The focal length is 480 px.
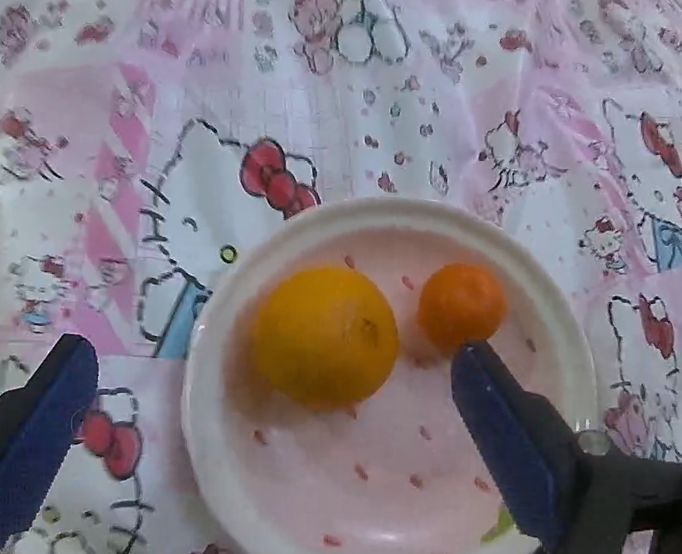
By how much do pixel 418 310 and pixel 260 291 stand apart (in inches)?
3.01

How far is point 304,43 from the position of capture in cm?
29.6

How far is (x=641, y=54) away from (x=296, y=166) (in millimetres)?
344

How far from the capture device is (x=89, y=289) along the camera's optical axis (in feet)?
0.65

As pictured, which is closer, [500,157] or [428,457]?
[428,457]

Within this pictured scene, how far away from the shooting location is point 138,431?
0.18 m

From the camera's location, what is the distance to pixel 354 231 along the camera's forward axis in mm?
241

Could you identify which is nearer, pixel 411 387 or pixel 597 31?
pixel 411 387

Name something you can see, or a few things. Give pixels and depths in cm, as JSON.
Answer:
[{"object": "plate", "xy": [239, 492], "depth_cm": 18.2}]

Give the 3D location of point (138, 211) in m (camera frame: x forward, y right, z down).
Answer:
(0.218, -0.099, -0.031)

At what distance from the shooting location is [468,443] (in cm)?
22.6

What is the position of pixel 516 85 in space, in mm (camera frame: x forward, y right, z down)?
(304, 128, -129)

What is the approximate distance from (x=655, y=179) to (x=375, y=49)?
0.24 meters

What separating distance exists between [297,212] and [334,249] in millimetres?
32

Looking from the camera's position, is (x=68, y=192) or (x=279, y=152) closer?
(x=68, y=192)

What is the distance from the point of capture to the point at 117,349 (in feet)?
0.64

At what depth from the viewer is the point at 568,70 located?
338mm

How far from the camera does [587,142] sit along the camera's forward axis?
0.30 meters
